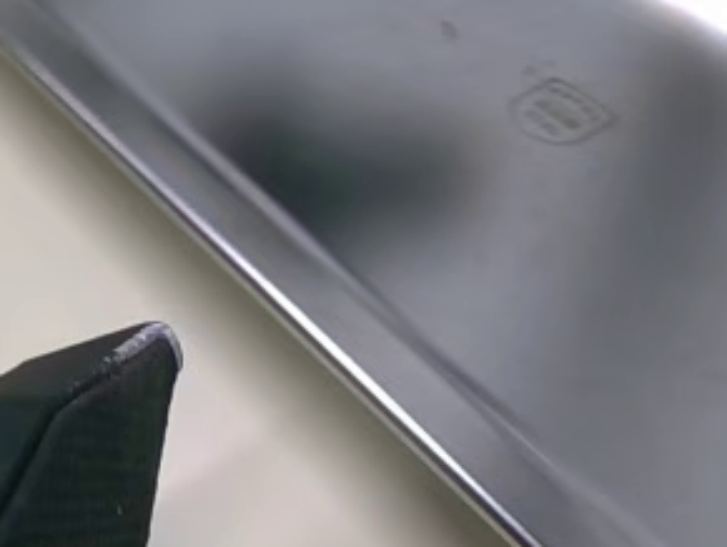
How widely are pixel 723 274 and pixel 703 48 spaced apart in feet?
0.276

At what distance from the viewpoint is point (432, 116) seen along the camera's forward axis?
0.220 m

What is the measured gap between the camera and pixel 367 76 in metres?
0.229

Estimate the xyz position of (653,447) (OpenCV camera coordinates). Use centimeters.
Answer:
(4.8, 2.9, 15.8)

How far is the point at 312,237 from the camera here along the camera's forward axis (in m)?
0.189

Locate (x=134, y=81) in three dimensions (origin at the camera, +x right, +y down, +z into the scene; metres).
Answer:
(-0.050, -0.041, 0.217)

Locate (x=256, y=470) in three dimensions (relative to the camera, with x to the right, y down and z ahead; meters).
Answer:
(-0.016, 0.030, 0.150)

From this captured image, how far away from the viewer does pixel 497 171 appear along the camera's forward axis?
0.208 metres

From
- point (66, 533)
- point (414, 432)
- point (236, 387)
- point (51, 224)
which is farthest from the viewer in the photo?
point (51, 224)

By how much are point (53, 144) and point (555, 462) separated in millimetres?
117

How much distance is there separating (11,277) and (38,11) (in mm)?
56

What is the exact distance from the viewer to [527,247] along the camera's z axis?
192mm

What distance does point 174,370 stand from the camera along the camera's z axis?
0.337 feet

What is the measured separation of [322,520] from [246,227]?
4.8 centimetres

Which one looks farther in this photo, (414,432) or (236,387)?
(236,387)

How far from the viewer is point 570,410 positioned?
0.163 metres

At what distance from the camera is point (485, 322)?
175mm

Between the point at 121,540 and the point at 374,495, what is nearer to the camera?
the point at 121,540

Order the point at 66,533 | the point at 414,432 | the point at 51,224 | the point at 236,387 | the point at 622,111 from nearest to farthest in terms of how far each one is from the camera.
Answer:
the point at 66,533 → the point at 414,432 → the point at 236,387 → the point at 51,224 → the point at 622,111

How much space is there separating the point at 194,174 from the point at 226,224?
1.3 cm

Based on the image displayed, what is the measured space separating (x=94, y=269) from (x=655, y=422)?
0.102 metres

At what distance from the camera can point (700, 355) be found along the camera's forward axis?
174 mm

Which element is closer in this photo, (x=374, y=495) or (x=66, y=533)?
(x=66, y=533)
